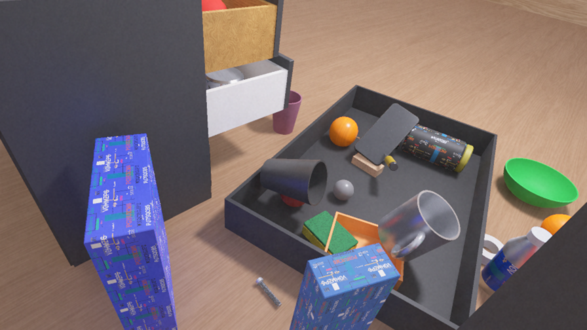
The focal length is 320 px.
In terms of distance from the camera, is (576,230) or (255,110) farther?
(255,110)

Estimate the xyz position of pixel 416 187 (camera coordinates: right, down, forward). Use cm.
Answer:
(28.2, 5.2, 73.2)

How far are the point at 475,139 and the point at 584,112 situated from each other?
723 millimetres

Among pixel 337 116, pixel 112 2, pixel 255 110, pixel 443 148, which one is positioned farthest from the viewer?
pixel 337 116

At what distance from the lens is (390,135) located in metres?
0.753

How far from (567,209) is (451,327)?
559 mm

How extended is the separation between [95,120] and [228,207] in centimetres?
23.6

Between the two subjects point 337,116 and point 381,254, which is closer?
point 381,254

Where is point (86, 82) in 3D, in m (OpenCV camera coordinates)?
(-0.235, -0.093, 0.362)

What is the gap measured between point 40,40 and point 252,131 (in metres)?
0.536

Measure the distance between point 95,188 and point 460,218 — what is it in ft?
2.162

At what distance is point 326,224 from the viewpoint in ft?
1.869

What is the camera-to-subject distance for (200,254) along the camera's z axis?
531mm

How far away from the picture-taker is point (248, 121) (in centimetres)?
61.8

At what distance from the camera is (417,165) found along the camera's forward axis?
2.626 ft

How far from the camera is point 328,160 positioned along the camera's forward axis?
0.768 m

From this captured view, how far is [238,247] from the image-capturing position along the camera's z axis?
551 millimetres

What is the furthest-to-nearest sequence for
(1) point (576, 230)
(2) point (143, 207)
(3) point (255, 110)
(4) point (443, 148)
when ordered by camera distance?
(4) point (443, 148) > (3) point (255, 110) > (2) point (143, 207) > (1) point (576, 230)

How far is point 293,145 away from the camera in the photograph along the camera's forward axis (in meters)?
0.689

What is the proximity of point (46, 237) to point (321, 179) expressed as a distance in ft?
1.532

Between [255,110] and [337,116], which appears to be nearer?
[255,110]

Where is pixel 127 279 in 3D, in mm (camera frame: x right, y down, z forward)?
(-172, 119, 331)

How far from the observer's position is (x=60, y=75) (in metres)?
0.341
